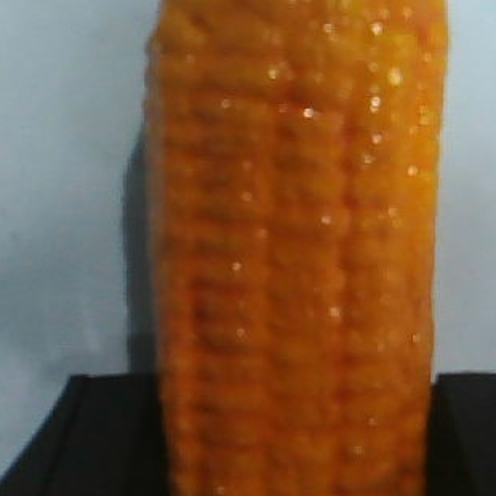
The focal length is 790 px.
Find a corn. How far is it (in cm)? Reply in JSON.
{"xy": [300, 40], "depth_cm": 9.2}
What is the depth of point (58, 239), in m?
0.138
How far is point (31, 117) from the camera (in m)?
0.138
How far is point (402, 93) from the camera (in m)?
0.097
